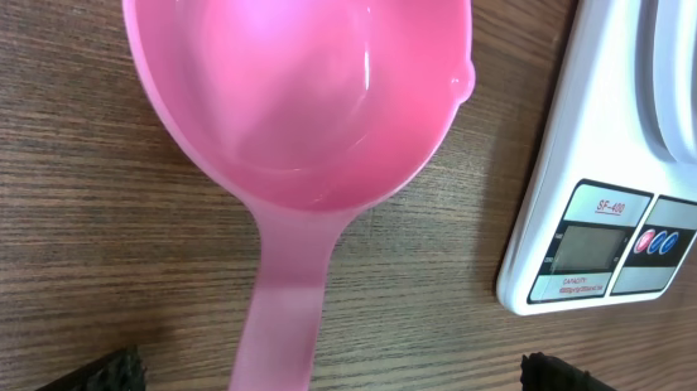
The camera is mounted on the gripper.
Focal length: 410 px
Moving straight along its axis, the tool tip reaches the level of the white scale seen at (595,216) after 8.5 centimeters.
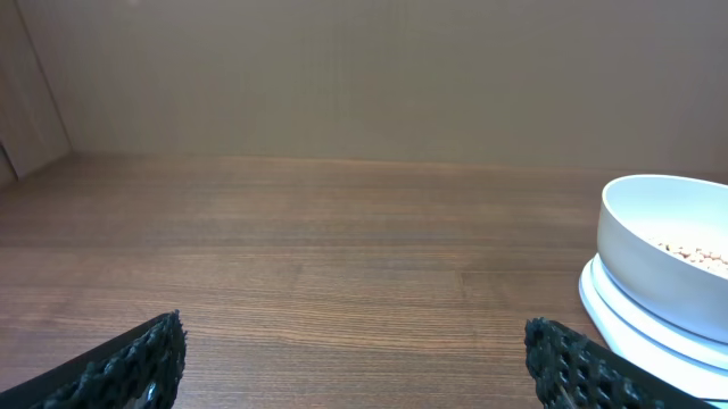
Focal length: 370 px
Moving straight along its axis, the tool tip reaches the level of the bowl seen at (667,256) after 12.9 centimeters.
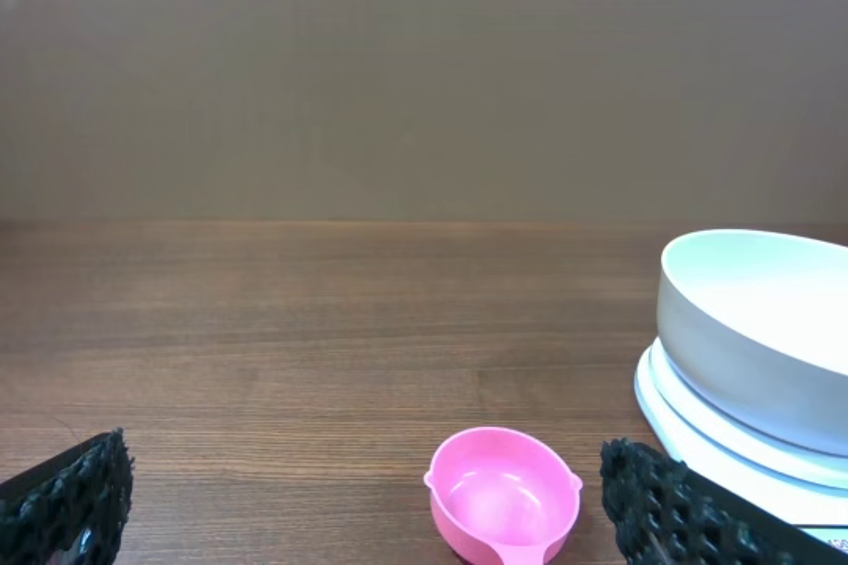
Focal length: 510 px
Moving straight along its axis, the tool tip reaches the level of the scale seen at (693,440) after 15.3 centimeters.
